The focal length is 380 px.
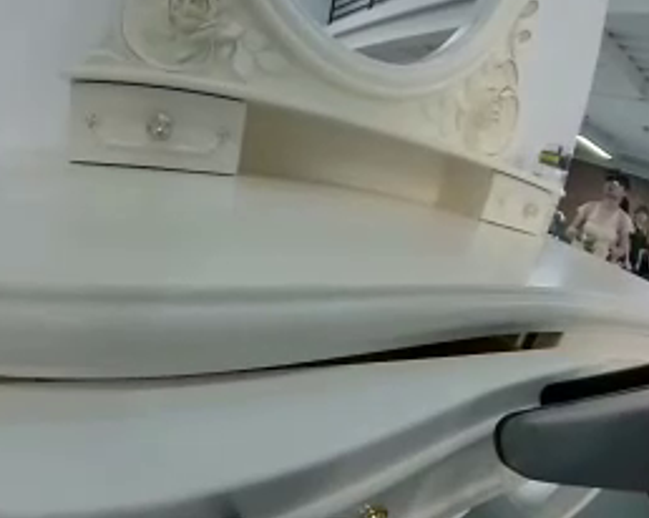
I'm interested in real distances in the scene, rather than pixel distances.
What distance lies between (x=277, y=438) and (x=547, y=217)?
67.4cm

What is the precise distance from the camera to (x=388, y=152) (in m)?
0.586

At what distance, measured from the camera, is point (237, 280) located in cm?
11.8

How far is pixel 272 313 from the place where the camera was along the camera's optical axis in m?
0.119

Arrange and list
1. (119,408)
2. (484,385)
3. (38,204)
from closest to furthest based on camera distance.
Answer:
1. (119,408)
2. (484,385)
3. (38,204)

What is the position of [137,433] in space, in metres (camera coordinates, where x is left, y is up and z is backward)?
(0.053, -0.048, -0.092)

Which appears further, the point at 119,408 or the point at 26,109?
the point at 26,109

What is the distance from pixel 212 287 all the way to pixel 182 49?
433 millimetres

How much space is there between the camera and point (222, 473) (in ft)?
0.293

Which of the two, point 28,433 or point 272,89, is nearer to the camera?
point 28,433

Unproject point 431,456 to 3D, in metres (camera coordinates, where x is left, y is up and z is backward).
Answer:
(-0.041, -0.071, -0.126)

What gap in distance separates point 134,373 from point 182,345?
0.060 feet

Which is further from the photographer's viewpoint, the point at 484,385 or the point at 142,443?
the point at 484,385

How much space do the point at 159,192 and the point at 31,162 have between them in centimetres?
19.6

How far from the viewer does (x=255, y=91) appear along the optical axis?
0.377 m

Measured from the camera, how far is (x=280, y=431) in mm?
105

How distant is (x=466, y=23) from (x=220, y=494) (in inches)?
29.15

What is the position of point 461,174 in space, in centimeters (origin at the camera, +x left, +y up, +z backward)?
(-21.9, 13.9, -61.2)

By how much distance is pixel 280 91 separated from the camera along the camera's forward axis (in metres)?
0.499

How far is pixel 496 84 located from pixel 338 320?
0.675m

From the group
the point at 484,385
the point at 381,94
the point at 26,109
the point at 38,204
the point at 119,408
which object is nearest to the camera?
the point at 119,408

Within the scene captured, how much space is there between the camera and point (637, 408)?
0.092 metres

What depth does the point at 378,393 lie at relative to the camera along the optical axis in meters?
0.128
